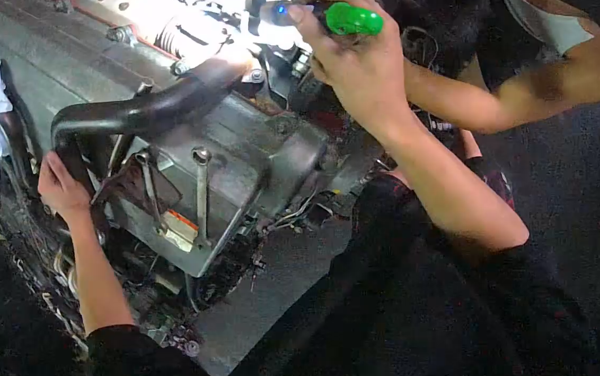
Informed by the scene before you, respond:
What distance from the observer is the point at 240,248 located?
1.428m

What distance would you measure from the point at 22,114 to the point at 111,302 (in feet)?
1.396

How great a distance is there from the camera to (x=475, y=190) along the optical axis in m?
0.288

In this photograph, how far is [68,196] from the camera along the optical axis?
1.333ft

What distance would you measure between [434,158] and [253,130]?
270 mm

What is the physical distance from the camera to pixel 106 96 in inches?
16.28

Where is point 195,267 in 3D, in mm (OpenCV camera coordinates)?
(-190, 147, 566)

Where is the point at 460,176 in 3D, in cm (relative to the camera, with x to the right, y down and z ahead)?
(15.5, -1.1, 28.6)

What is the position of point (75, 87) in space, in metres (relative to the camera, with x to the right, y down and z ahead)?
(-0.335, -0.157, 0.392)

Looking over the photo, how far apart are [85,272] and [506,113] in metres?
0.706

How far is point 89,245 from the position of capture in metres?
0.418

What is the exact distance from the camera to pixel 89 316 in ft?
1.199

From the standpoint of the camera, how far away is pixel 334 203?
0.976m

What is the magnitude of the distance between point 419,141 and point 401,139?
17 mm

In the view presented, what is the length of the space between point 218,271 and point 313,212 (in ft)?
1.951

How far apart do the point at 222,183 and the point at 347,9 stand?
278 mm

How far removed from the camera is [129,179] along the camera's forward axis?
461 millimetres

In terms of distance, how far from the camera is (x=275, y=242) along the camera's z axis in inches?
64.16
